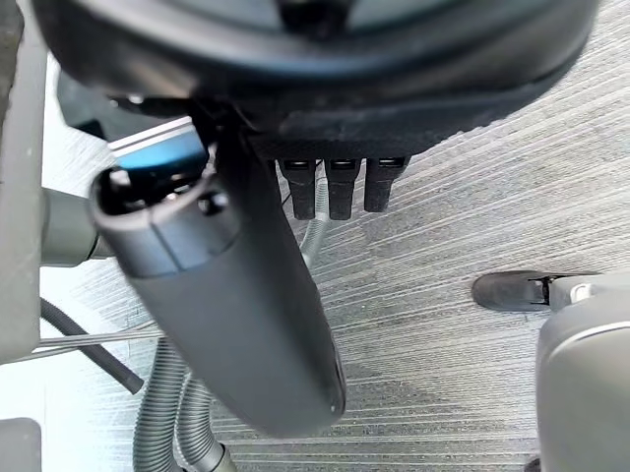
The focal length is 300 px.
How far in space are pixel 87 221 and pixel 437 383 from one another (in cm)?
60.8

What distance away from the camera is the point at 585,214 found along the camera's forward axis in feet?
1.567

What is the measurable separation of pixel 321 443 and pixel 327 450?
0.018 metres

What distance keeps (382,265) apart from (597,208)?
36.8 cm

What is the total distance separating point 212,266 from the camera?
2.04 inches

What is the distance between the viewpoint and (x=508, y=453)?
0.501 meters

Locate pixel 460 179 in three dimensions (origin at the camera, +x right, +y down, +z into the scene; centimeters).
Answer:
(27.5, -11.7, 57.5)

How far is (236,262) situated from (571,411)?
0.174 metres

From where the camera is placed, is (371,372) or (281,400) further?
(371,372)

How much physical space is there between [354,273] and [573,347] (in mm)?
529

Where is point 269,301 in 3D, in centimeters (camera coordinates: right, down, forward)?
(-1.0, 1.3, 6.1)

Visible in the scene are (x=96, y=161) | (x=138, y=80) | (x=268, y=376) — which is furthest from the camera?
(x=96, y=161)

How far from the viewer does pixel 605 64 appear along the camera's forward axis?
47.8cm

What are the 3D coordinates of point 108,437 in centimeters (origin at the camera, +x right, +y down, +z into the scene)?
(-74.6, 70.3, 104.7)

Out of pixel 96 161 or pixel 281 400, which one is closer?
pixel 281 400

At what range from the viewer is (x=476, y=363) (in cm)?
53.6

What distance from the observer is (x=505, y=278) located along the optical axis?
49.8 cm

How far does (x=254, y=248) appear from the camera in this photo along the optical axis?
5.6 centimetres

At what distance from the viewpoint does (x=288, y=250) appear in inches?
2.63

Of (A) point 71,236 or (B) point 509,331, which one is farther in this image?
(B) point 509,331

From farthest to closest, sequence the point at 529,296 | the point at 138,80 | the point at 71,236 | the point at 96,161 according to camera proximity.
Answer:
the point at 96,161, the point at 529,296, the point at 71,236, the point at 138,80

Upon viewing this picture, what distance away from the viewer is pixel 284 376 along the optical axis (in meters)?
0.071

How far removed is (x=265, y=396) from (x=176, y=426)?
0.389m
